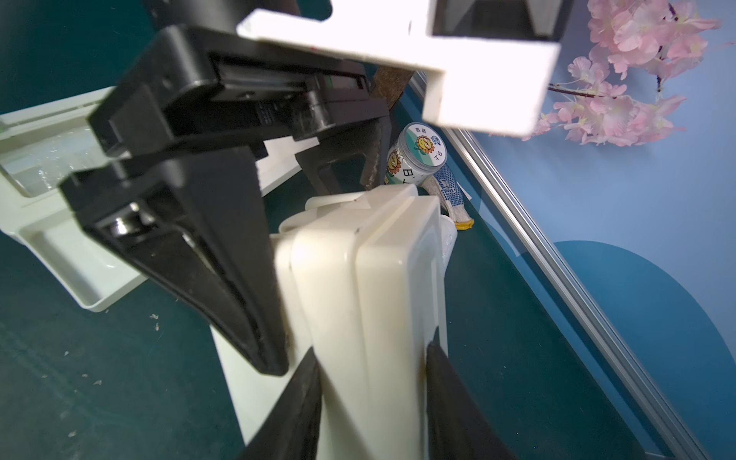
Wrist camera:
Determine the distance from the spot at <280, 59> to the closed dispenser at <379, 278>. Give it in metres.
Roughly 0.07 m in a straight line.

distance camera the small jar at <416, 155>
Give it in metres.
0.39 m from the camera.

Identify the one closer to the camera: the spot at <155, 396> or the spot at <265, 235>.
The spot at <265, 235>.

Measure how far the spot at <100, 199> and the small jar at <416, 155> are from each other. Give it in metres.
Estimated: 0.36 m.

